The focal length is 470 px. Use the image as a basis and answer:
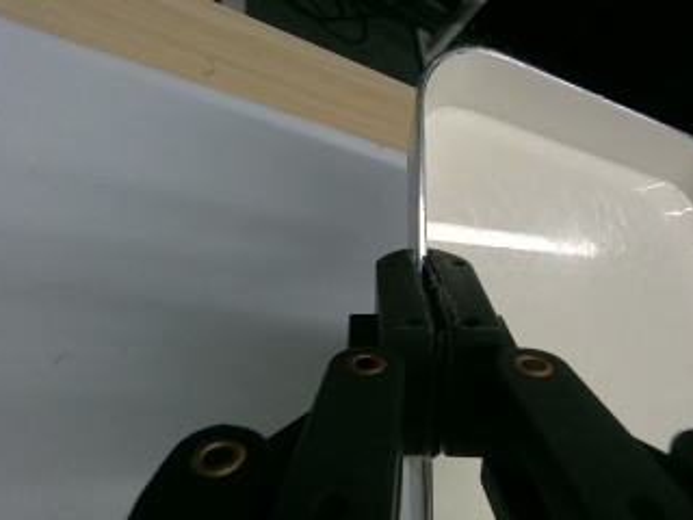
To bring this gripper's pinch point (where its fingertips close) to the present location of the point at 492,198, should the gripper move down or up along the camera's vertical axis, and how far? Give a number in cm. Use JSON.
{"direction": "up", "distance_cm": 2.8}

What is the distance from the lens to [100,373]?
166 mm

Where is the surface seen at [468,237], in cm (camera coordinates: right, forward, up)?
(3.9, 14.6, 0.7)

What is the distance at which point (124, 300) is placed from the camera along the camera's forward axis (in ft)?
0.59

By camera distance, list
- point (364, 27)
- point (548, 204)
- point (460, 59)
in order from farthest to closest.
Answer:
point (364, 27)
point (548, 204)
point (460, 59)

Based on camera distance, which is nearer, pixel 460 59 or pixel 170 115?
pixel 460 59

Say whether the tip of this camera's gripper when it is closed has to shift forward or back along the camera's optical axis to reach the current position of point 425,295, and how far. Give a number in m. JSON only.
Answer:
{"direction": "back", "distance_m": 0.024}

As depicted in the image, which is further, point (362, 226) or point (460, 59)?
point (362, 226)

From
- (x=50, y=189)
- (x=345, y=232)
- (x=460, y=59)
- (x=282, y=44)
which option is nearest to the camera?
(x=460, y=59)

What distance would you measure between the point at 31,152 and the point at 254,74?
13.5 cm

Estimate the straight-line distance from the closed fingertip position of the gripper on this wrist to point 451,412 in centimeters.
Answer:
4.0

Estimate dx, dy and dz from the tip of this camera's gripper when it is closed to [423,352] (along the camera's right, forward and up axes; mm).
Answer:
(-6, -36, -9)

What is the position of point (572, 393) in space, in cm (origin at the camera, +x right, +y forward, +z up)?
(3.1, 6.2, -1.8)

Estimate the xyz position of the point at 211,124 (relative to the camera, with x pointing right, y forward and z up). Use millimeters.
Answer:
(-67, 237, 67)

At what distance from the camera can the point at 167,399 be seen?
173 mm

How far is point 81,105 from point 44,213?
56 mm

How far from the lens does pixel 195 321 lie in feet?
0.62

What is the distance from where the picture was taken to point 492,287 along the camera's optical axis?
14.1cm

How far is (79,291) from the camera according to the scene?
174mm

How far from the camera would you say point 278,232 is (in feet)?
0.75

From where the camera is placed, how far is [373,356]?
7.1 centimetres

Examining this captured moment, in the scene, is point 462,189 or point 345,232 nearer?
point 462,189

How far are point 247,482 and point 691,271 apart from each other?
0.19 m

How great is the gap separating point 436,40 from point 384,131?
1.36m

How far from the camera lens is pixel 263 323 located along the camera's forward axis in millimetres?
204

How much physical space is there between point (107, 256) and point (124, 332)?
0.101ft

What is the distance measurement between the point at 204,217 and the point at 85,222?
0.05 metres
